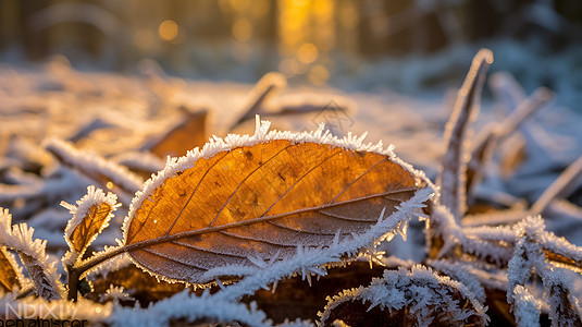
[request] As seen in the photo, which lies farther from the camera: the leaf midrib near (249,221) or the frost-covered twig near (459,136)? Answer in a sentence.
[reply] The frost-covered twig sits farther back.
[request] Quick one: depth of the surface at (227,244)? Tell me briefly.
[reply] Estimated at 0.135 metres.
[request] Check whether the distance from the camera to the withered leaf near (261,205) is below 0.1 metres.
[reply] no
[request] Please report the distance between the lens and the surface at (148,238). Answer in a sentence.
[reply] I'd say 0.135 metres.
[request] What is the Euclidean distance between the withered leaf near (261,205) and the leaf midrib near (249,221)? Answer in a sentence.
[reply] They're about 0.005 metres apart.
[request] Please tell me the depth of the surface at (372,195) as seen from the camera. Tell me briefly.
[reply] About 0.138 metres from the camera.
[request] What depth does the camera see the surface at (171,222) at? Answer in a sentence.
[reply] That's 0.135 metres.
[request] I need the actual distance from the frost-covered twig near (459,136) to the surface at (372,195), not the on-screen one. Tell me briefly.
[reply] roughly 0.063 metres
